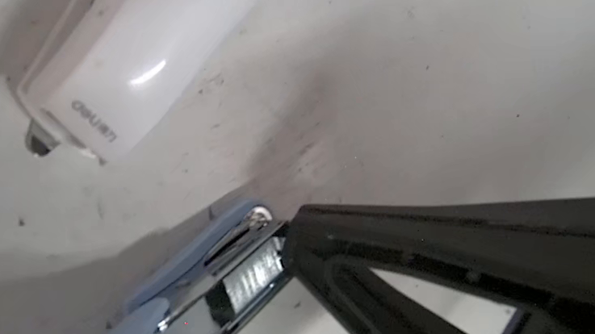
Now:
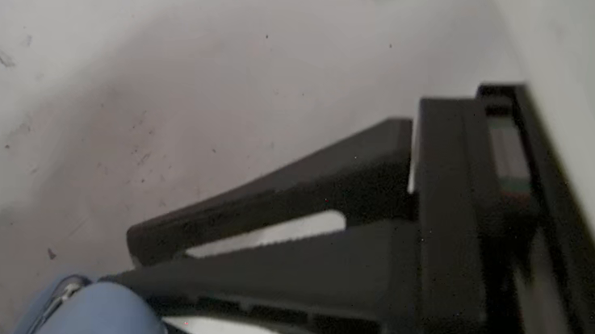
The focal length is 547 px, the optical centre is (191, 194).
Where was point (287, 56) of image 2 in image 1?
[439, 93]
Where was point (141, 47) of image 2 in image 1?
[329, 36]
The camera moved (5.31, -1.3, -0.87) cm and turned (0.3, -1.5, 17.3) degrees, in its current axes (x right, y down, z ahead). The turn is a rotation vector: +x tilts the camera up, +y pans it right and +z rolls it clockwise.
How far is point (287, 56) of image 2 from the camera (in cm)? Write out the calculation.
Same point in image 1: (439, 93)
Lens distortion: small, but non-square pixels can throw off triangulation
Depth ≈ 24.1 cm
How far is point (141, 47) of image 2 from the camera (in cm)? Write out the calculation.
Same point in image 1: (329, 36)
Lens distortion: small, but non-square pixels can throw off triangulation
Depth ≈ 19.6 cm
